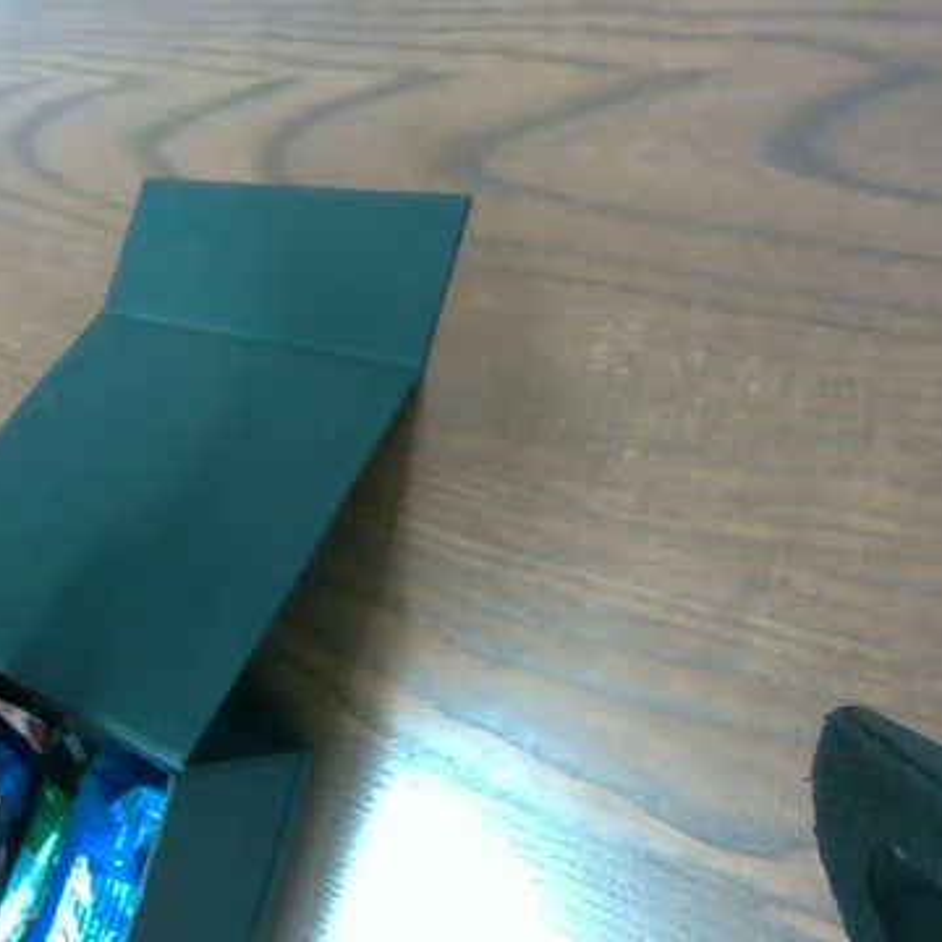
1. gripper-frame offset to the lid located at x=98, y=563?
12.1 centimeters left, 10.9 centimeters down and 22.7 centimeters forward
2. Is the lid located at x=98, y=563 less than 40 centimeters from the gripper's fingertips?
yes
